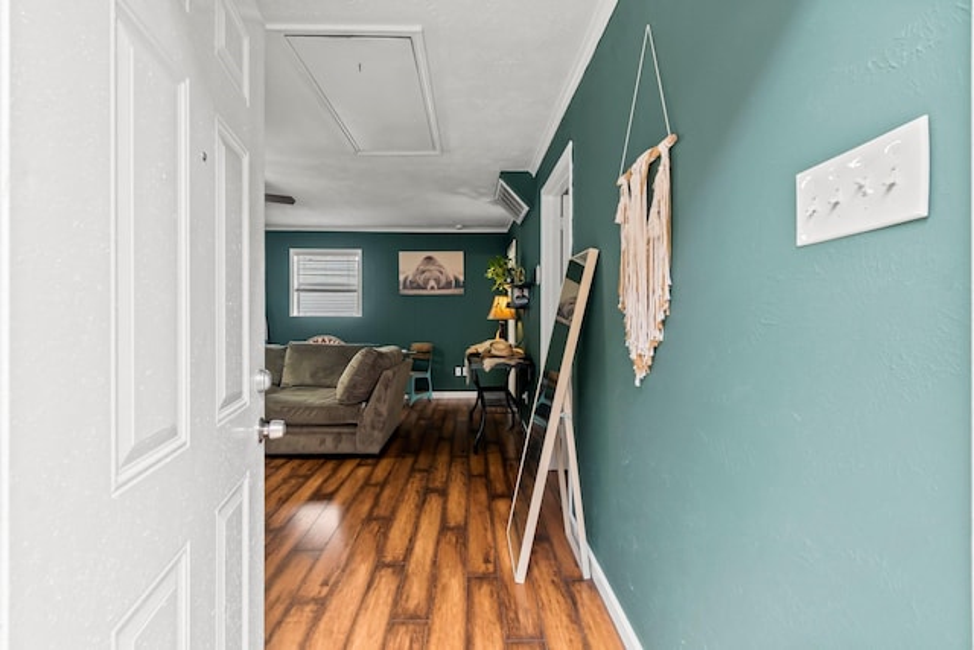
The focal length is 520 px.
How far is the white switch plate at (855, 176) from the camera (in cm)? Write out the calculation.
Opposite edges: (795, 197), (930, 165)
Physical span ≈ 18.6 cm
Span in the image = sqrt((930 - 795)^2 + (197 - 165)^2) = 139 px
Depth = focal length * physical span / span in the image = 520 * 18.6 / 139 = 69.6 cm
